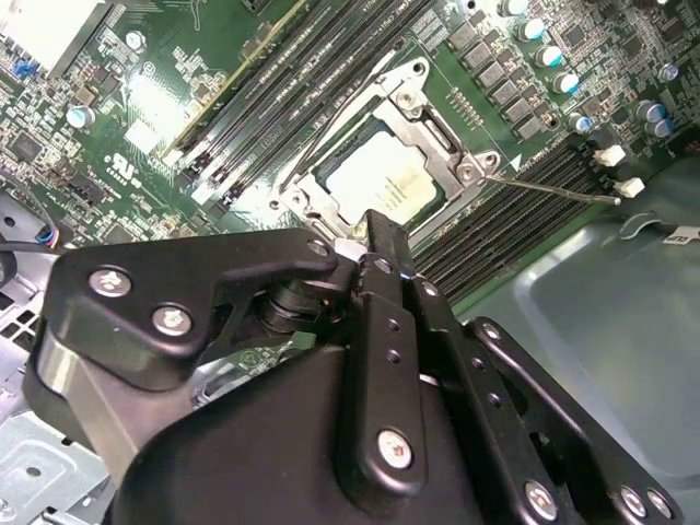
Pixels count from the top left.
Can you estimate how far pixel x=420, y=440 is from pixel x=183, y=41 (inches)? No need to be exact.
Answer: 8
Can you estimate how far pixel x=183, y=199 is from pixel x=146, y=170 (inches)? No need to be exact.
Answer: 1
Can you estimate how far pixel x=511, y=374 is from pixel x=77, y=334 (inches)? No need to be exact.
Answer: 4
Which is nearer to the camera, would you say: pixel x=146, y=170 or pixel x=77, y=334?
Answer: pixel x=77, y=334
